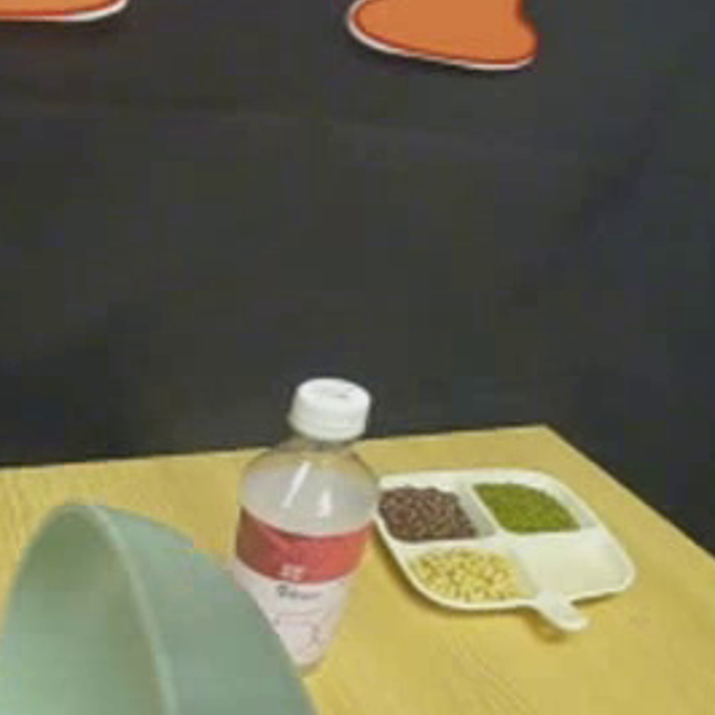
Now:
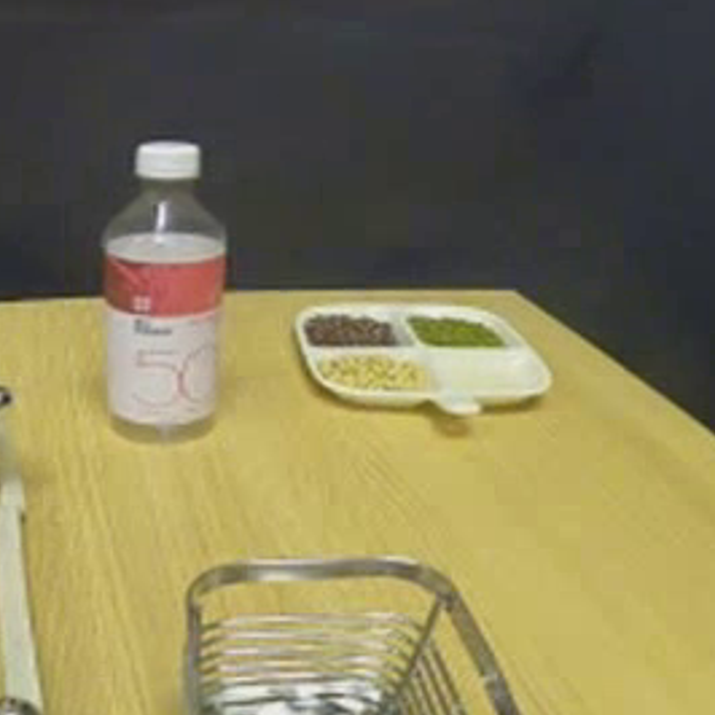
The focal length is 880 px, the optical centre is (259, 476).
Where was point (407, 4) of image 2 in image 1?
[472, 112]
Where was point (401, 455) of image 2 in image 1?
[513, 669]
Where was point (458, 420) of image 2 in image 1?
[558, 627]
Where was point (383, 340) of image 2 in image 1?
[461, 524]
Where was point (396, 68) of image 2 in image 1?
[450, 185]
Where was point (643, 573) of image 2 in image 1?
out of view
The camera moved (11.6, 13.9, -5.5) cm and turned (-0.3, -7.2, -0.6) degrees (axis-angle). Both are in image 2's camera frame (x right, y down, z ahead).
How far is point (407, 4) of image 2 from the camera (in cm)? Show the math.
In image 1: (472, 112)
Lens distortion: too large to triangulate
Depth by eye: about 63.9 cm
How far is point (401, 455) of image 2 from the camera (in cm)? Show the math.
In image 1: (513, 669)
Lens distortion: too large to triangulate
Depth by eye: about 49.1 cm
